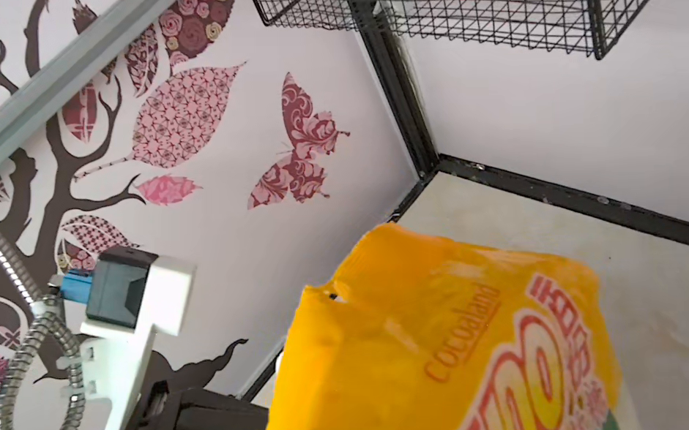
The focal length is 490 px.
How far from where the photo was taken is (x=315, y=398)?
0.309 feet

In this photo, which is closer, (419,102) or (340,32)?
(340,32)

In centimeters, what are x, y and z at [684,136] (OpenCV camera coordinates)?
(33.9, -7.6, 55.2)

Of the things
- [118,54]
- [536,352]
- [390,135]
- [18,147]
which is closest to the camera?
[536,352]

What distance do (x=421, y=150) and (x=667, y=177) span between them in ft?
1.084

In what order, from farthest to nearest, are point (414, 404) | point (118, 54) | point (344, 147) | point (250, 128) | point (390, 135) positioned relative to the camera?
point (390, 135)
point (344, 147)
point (250, 128)
point (118, 54)
point (414, 404)

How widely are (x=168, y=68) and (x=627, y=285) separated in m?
0.546

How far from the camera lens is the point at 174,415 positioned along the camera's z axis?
0.773 feet

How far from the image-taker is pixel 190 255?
61.4 cm

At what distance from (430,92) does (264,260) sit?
340 millimetres

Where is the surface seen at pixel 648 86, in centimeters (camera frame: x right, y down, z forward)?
(29.9, -12.1, 53.8)

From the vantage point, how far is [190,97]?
0.555m

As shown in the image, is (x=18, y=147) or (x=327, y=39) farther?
(x=327, y=39)

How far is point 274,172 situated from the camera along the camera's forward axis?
66.7 cm

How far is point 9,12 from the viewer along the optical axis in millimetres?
413

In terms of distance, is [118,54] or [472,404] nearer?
[472,404]

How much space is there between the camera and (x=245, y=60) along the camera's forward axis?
0.589 meters

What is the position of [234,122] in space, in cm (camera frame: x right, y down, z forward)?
(-14.1, -10.9, 60.3)

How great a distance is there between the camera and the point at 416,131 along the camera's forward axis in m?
0.800

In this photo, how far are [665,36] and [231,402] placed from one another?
0.492 meters

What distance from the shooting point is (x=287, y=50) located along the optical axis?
2.051 ft

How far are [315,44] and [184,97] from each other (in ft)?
0.645

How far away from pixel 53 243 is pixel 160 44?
23.3cm
